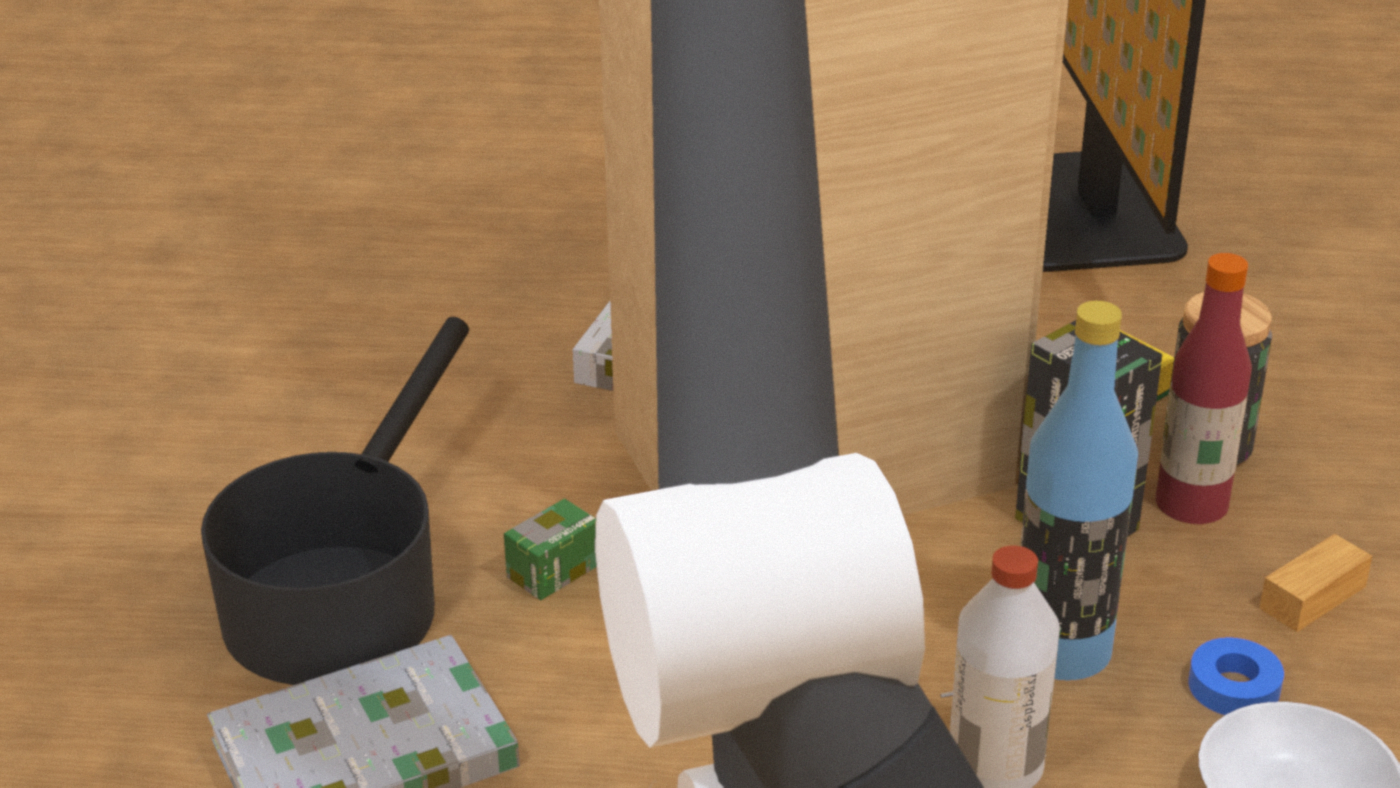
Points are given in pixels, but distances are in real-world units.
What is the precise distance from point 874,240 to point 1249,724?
44.3 cm

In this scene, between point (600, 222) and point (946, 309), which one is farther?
point (600, 222)

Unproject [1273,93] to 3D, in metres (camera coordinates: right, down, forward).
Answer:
(0.635, -0.333, 2.414)

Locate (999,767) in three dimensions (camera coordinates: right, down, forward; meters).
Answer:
(0.208, 0.259, 1.513)

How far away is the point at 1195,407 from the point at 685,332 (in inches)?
36.85

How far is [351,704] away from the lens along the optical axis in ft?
5.167

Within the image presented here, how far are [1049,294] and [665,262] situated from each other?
3.999 feet

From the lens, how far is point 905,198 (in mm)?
1618

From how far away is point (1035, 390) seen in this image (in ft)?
5.601

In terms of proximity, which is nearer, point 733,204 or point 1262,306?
point 733,204

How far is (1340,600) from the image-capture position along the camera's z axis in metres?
1.693

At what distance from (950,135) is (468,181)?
78.6 cm

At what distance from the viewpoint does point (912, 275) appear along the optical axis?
1.660 m

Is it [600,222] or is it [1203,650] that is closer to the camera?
[1203,650]

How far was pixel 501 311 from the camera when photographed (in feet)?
6.744

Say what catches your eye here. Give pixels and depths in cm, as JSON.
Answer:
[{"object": "bottle", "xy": [1083, 498], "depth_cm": 153.0}]

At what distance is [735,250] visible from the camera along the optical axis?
0.885 meters

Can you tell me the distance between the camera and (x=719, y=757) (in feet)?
4.337
